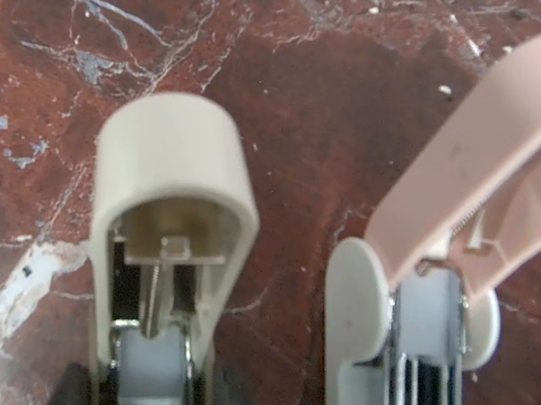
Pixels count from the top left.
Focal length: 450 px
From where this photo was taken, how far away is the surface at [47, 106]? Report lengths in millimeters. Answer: 112 millimeters.
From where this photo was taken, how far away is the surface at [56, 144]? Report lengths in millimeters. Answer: 113 millimeters.
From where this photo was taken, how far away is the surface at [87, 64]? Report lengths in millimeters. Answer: 117 millimeters.
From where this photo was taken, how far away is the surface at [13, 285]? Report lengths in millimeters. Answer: 107 millimeters.
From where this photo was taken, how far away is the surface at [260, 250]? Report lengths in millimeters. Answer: 130 millimeters.
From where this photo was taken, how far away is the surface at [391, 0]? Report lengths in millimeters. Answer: 150 millimeters.
